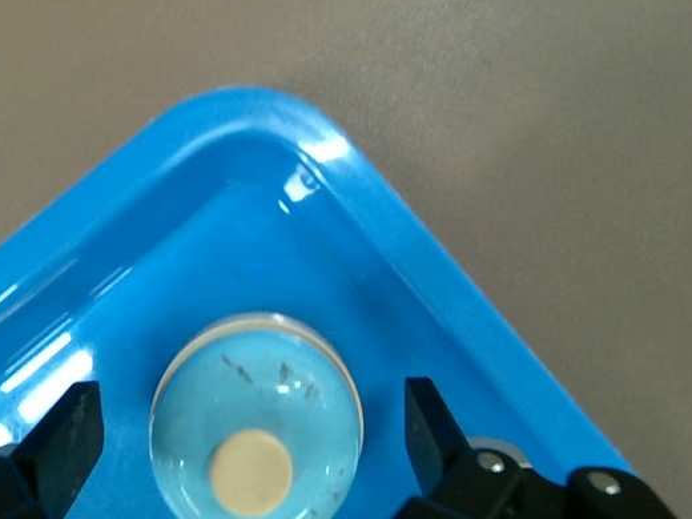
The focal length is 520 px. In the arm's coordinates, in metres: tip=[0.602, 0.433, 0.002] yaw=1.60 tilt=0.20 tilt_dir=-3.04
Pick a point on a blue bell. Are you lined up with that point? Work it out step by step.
Blue bell: pixel (256, 418)
Where the gripper would land: (252, 389)
Gap right in the image ~ 0.003 m
Gap up in the image ~ 0.001 m
Image right, in the arm's axes = (cos(yaw), sin(yaw)) = (cos(1.60), sin(1.60)) = (-0.029, 1.000)
Image up, in the arm's axes = (-sin(yaw), cos(yaw)) = (-1.000, -0.029)
Move = gap right * image right + gap up * image up = 0.003 * (-0.029, 1.000) + 0.001 * (-1.000, -0.029) = (-0.001, 0.003) m
Goal = tip + move = (0.602, 0.433) + (-0.001, 0.003) = (0.601, 0.436) m
Distance to move = sqrt((-0.001)**2 + 0.003**2) = 0.003 m
Lined up (within 0.02 m)? 0.003 < 0.02, so yes
